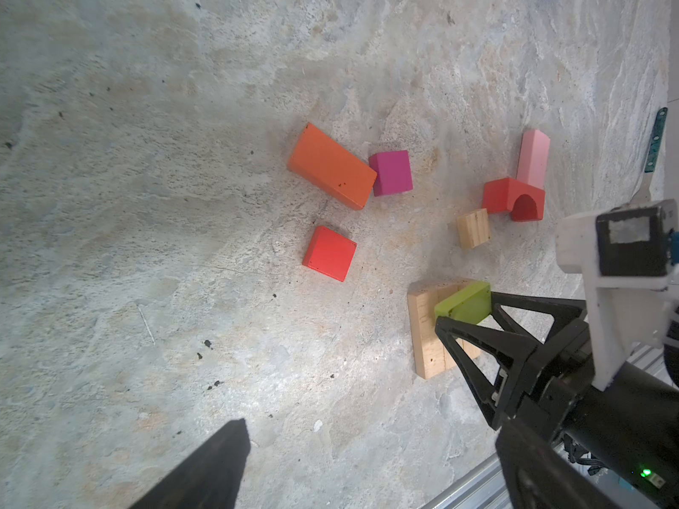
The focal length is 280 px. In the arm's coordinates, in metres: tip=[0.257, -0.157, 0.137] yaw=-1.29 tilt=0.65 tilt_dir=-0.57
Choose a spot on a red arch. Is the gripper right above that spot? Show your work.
Red arch: pixel (511, 198)
Going straight down, the gripper lands at: (281, 337)
Error right in the picture ~ 0.211 m
Error up in the picture ~ 0.106 m
Picture right, in the arm's axes = (cos(yaw), sin(yaw)) = (cos(-1.29), sin(-1.29)) = (0.277, -0.961)
Picture up, in the arm's axes = (-sin(yaw), cos(yaw)) = (0.961, 0.277)
Move = error right * picture right + error up * picture up = 0.211 * (0.277, -0.961) + 0.106 * (0.961, 0.277) = (0.160, -0.173) m
Goal = tip + move = (0.257, -0.157) + (0.160, -0.173) = (0.417, -0.330) m
Distance to move = sqrt(0.160**2 + (-0.173)**2) = 0.236 m
Lined up (within 0.02 m)? 0.236 >= 0.02, so no
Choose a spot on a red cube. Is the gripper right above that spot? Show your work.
Red cube: pixel (329, 251)
Going straight down, the gripper lands at: (281, 337)
Error right in the picture ~ 0.031 m
Error up in the picture ~ 0.059 m
Picture right, in the arm's axes = (cos(yaw), sin(yaw)) = (cos(-1.29), sin(-1.29)) = (0.277, -0.961)
Picture up, in the arm's axes = (-sin(yaw), cos(yaw)) = (0.961, 0.277)
Move = error right * picture right + error up * picture up = 0.031 * (0.277, -0.961) + 0.059 * (0.961, 0.277) = (0.065, -0.013) m
Goal = tip + move = (0.257, -0.157) + (0.065, -0.013) = (0.322, -0.170) m
Distance to move = sqrt(0.065**2 + (-0.013)**2) = 0.066 m
Lined up (within 0.02 m)? 0.066 >= 0.02, so no
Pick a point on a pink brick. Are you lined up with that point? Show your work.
Pink brick: pixel (532, 156)
Going straight down, the gripper lands at: (281, 337)
Error right in the picture ~ 0.265 m
Error up in the picture ~ 0.156 m
Picture right, in the arm's axes = (cos(yaw), sin(yaw)) = (cos(-1.29), sin(-1.29)) = (0.277, -0.961)
Picture up, in the arm's axes = (-sin(yaw), cos(yaw)) = (0.961, 0.277)
Move = error right * picture right + error up * picture up = 0.265 * (0.277, -0.961) + 0.156 * (0.961, 0.277) = (0.223, -0.211) m
Goal = tip + move = (0.257, -0.157) + (0.223, -0.211) = (0.480, -0.368) m
Distance to move = sqrt(0.223**2 + (-0.211)**2) = 0.307 m
Lined up (within 0.02 m)? 0.307 >= 0.02, so no
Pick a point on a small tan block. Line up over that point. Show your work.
Small tan block: pixel (473, 227)
Going straight down, the gripper lands at: (281, 337)
Error right in the picture ~ 0.178 m
Error up in the picture ~ 0.081 m
Picture right, in the arm's axes = (cos(yaw), sin(yaw)) = (cos(-1.29), sin(-1.29)) = (0.277, -0.961)
Picture up, in the arm's axes = (-sin(yaw), cos(yaw)) = (0.961, 0.277)
Move = error right * picture right + error up * picture up = 0.178 * (0.277, -0.961) + 0.081 * (0.961, 0.277) = (0.127, -0.149) m
Goal = tip + move = (0.257, -0.157) + (0.127, -0.149) = (0.384, -0.306) m
Distance to move = sqrt(0.127**2 + (-0.149)**2) = 0.196 m
Lined up already (within 0.02 m)? 0.196 >= 0.02, so no
